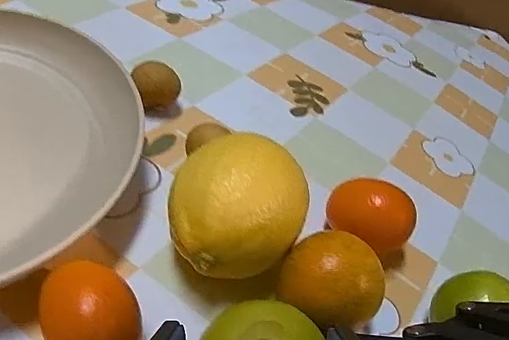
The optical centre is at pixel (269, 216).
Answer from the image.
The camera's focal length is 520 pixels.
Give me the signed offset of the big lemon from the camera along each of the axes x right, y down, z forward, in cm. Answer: -0.5, -0.3, 19.3
